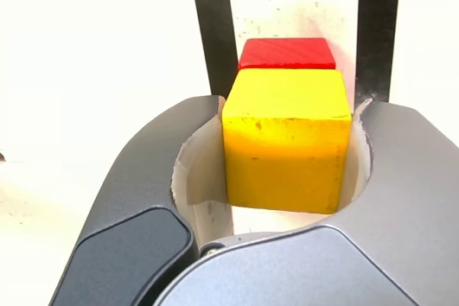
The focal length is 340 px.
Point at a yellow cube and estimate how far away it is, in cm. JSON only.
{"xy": [285, 117], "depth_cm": 9.9}
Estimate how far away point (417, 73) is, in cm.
17.4
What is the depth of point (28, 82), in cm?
20.8
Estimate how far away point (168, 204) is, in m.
0.07
